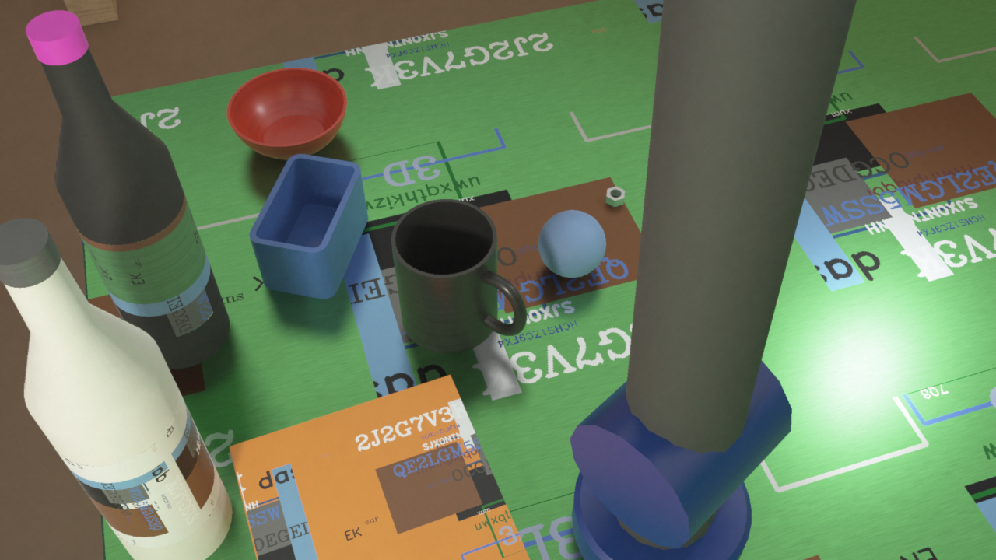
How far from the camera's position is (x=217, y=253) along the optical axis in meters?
0.863

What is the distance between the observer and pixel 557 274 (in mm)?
845

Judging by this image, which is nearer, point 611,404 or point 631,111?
point 611,404

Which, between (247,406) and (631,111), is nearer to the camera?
(247,406)

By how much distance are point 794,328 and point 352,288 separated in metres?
0.368

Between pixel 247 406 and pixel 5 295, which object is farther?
pixel 5 295

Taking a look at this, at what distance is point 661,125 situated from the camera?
0.407m

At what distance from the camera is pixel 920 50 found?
103.5cm

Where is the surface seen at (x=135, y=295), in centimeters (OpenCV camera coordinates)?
(-26.2, 1.2, 71.3)

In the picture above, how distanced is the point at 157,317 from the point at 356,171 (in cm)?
20.9

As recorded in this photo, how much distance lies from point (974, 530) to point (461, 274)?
0.406 m

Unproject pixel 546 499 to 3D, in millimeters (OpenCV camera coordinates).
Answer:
(35, 159, 713)

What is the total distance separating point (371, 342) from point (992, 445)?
0.482m

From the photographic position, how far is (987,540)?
69.1 centimetres

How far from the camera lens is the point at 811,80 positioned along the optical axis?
366mm

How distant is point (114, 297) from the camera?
0.727 m

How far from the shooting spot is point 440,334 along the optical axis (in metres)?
0.775
